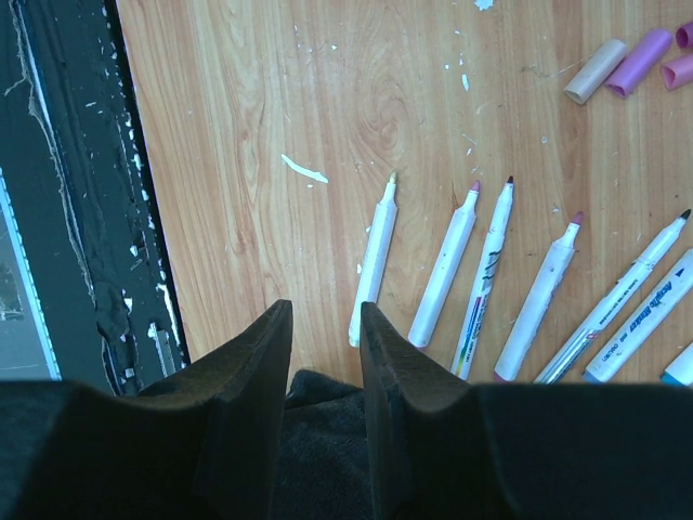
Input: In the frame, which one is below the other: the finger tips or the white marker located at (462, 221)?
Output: the finger tips
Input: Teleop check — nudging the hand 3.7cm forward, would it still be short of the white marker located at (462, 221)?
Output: yes
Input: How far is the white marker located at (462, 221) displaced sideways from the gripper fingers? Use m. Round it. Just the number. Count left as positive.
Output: -0.07
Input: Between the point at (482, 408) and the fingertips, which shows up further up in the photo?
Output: the fingertips
